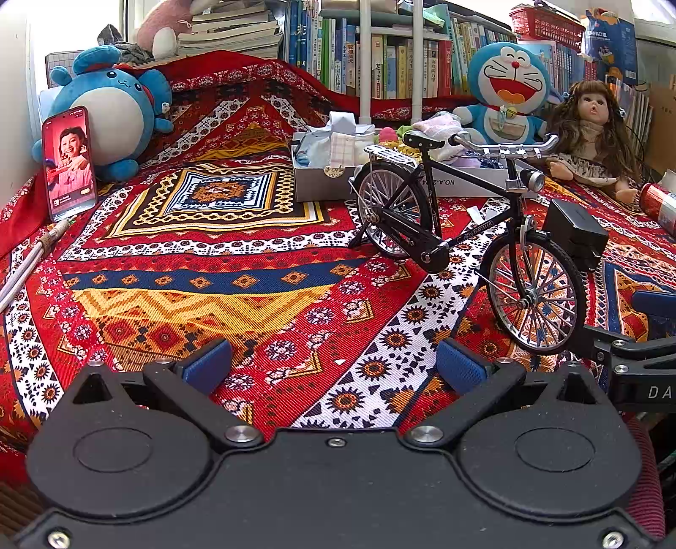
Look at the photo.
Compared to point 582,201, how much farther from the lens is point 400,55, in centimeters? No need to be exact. 20 cm
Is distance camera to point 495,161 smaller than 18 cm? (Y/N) N
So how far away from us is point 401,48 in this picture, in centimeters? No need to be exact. 54 cm
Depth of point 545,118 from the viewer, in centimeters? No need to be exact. 50 cm
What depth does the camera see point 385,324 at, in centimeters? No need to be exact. 17 cm
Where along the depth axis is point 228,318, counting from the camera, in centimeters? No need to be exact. 17 cm
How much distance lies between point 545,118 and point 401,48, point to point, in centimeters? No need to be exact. 34 cm
